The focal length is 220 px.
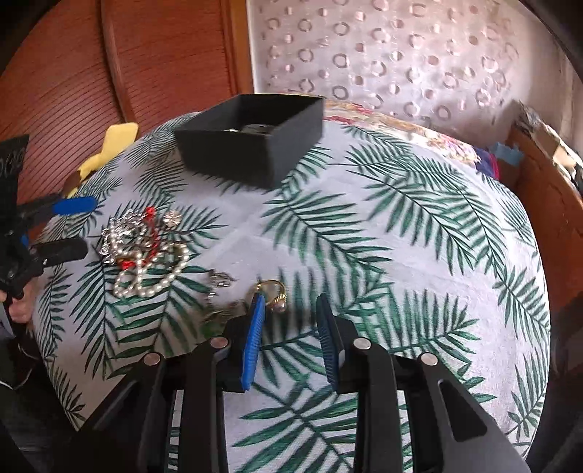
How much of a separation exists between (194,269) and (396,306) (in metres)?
0.143

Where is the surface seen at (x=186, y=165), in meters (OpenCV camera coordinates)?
(-0.122, -0.095, 0.233)

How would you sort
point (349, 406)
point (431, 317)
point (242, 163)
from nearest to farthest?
point (349, 406) < point (431, 317) < point (242, 163)

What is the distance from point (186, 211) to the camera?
0.195 m

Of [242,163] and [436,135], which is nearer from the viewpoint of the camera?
[242,163]

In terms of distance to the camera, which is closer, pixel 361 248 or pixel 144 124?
pixel 361 248

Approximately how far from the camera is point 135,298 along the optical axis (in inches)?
5.49

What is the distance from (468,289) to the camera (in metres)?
0.128

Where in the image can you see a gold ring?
(272, 291)

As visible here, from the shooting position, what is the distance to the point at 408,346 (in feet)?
0.365

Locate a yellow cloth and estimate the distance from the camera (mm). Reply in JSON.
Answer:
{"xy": [109, 146], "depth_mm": 450}

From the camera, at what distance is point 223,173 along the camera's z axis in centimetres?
21.5

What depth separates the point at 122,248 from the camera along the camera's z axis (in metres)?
0.157

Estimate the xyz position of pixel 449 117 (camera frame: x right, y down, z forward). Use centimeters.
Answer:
(135.8, -109.0, 131.2)

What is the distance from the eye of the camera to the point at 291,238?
6.56 inches

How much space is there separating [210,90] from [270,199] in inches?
47.12

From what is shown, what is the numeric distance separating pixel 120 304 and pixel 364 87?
2139 mm

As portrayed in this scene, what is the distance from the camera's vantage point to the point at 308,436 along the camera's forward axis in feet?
0.280

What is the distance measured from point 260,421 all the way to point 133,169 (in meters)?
0.358
